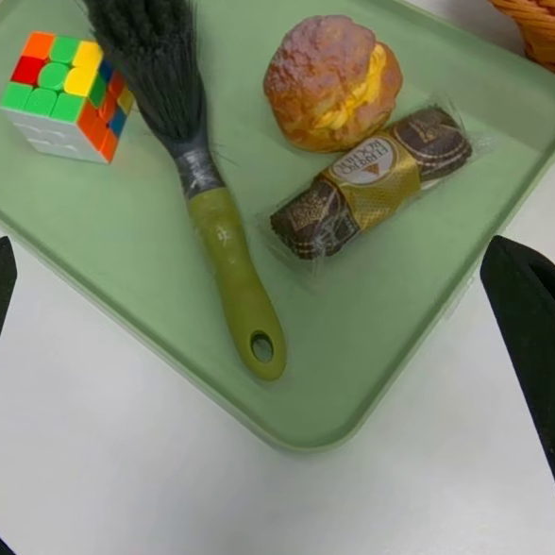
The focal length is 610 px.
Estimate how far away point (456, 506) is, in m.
0.310
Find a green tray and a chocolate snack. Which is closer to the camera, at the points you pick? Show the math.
Green tray: at (94, 214), depth ≈ 39.9 cm
Chocolate snack: at (417, 150), depth ≈ 33.1 cm
Comparison: 33.1 < 39.9
Closer: chocolate snack
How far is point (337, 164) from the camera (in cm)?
34.0
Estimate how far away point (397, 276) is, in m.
0.347
